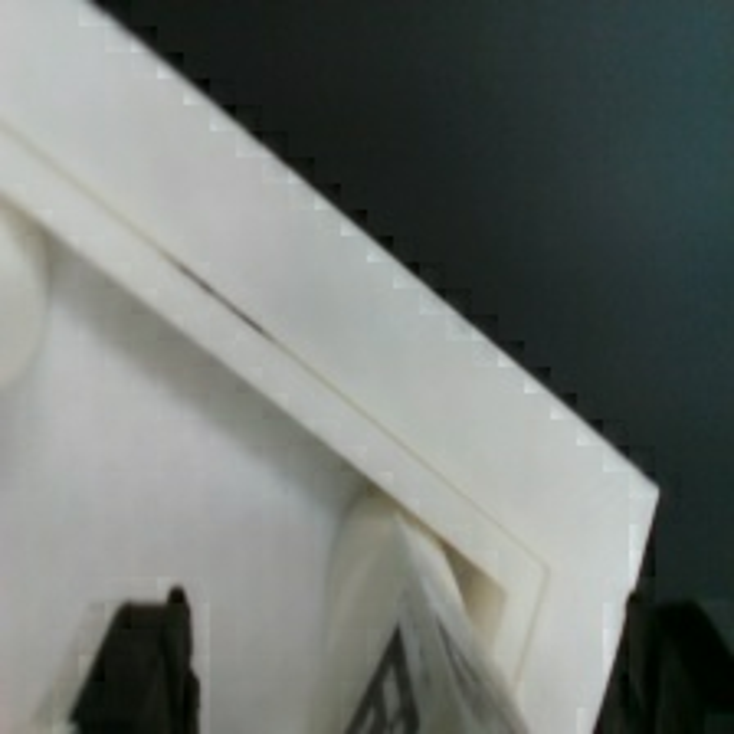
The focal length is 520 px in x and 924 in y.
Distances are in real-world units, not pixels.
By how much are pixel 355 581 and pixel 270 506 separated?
3.3cm

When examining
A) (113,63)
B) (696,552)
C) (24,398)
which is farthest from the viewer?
(696,552)

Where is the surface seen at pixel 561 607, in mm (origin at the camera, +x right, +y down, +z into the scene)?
(44, 32, 120)

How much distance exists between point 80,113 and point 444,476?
0.086m

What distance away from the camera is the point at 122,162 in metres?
0.105

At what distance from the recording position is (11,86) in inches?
4.01

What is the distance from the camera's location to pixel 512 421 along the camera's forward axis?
0.381 feet

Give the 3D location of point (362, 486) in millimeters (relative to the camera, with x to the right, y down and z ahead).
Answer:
(-3, 19, 138)

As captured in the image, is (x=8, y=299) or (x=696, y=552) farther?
(x=696, y=552)

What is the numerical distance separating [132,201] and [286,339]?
0.034m

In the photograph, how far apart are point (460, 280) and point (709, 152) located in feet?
0.242

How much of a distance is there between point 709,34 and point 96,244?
15.9 centimetres

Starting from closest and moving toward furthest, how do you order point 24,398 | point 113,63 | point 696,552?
1. point 113,63
2. point 24,398
3. point 696,552

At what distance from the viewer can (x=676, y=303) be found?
14.8 centimetres

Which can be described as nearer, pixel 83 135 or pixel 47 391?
pixel 83 135

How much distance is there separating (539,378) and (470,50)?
5.4 centimetres

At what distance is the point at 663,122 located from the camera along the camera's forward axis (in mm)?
144

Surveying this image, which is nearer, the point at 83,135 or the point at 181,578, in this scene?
the point at 83,135

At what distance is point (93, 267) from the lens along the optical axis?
0.424 ft

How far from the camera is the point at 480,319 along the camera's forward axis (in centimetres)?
14.3

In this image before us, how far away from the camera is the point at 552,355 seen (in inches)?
5.72

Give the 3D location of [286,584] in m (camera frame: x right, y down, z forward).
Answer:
(-0.023, 0.034, 0.139)

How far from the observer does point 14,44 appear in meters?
0.102
